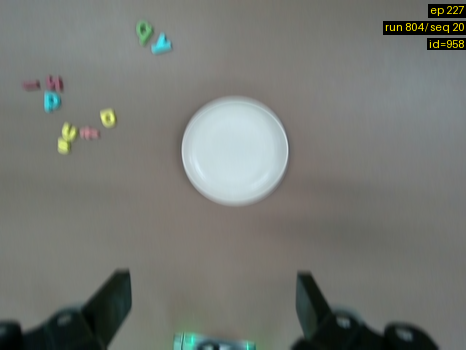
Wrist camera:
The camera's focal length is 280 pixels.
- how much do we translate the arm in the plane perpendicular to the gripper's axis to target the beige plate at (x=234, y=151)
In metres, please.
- right: 0.01m, up: 0.06m
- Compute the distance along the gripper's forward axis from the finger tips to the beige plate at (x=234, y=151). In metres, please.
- 0.39m
